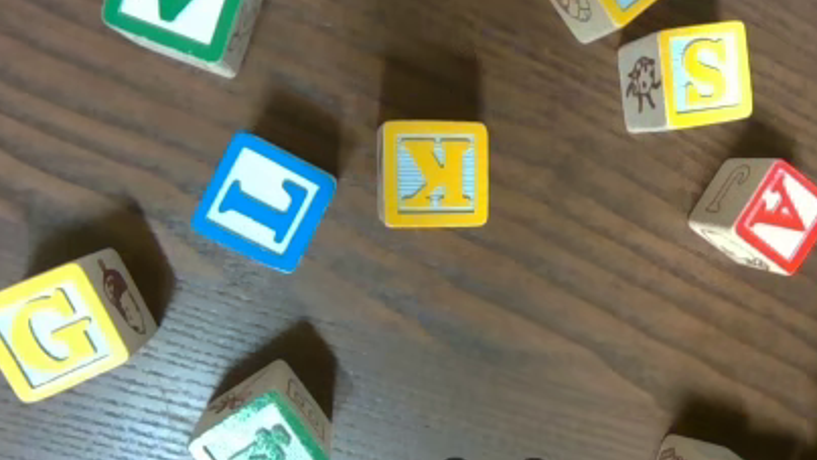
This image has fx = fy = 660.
1. If I push the block seen at [65, 325] from its left side, will it move away from the centre or toward the centre of the photo? Answer in JSON.
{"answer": "toward the centre"}
2. To stop the blue-framed cube seen at [268, 195] from being pushed sideways into the block seen at [65, 325], which side of the blue-framed cube seen at [268, 195] should a stopper go on, left or right, as the camera sees it? Answer in JSON.
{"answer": "left"}
